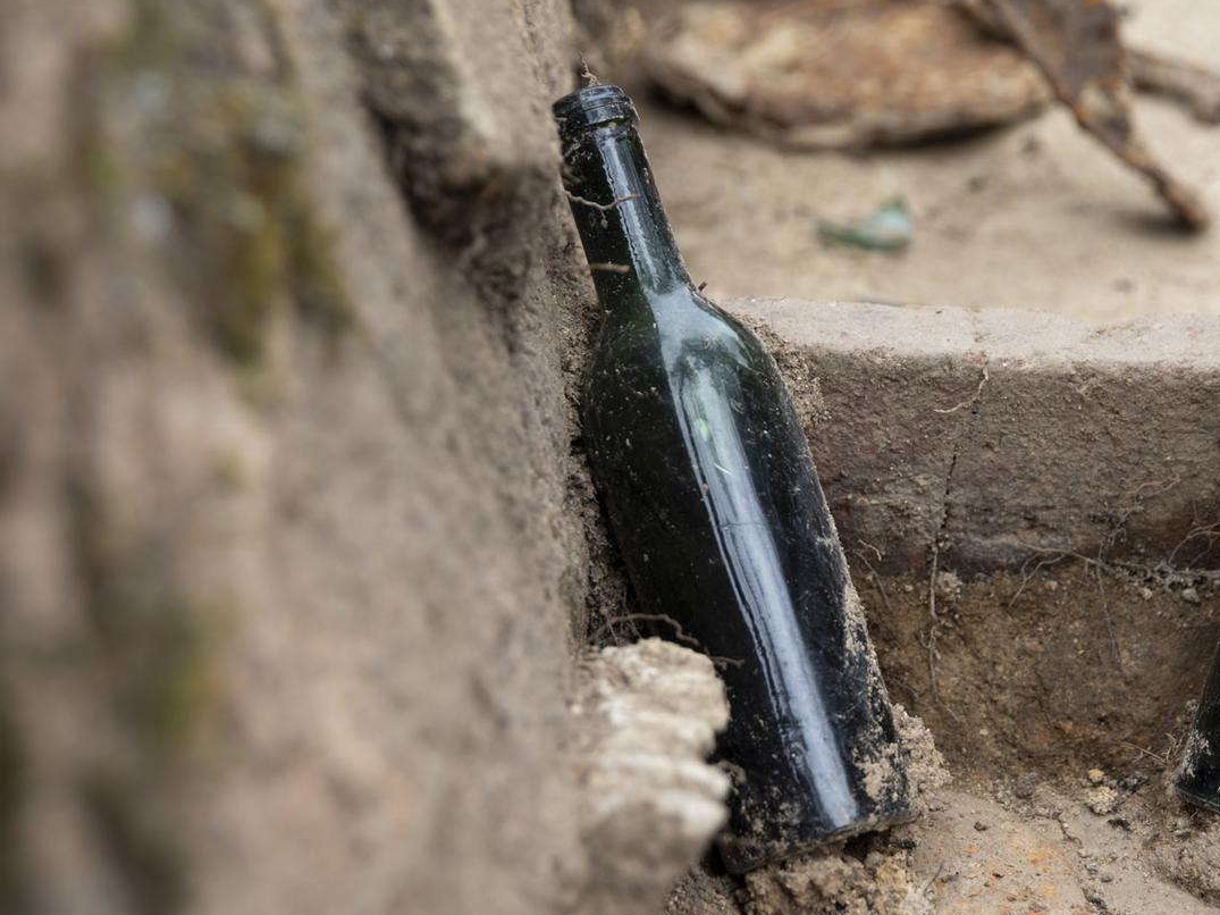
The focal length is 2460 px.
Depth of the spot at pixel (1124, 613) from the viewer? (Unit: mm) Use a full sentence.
Measured from the camera, the spot at pixel (1124, 613) is 1005 millimetres away.
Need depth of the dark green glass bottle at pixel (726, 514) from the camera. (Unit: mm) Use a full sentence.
The camera depth at the dark green glass bottle at pixel (726, 514) is 871 millimetres.
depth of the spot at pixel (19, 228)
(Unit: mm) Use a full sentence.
The camera sees the spot at pixel (19, 228) at a depth of 540 millimetres.
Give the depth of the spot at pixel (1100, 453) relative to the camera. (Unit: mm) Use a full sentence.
The distance between the camera and the spot at pixel (1100, 453) comes out to 981 millimetres.
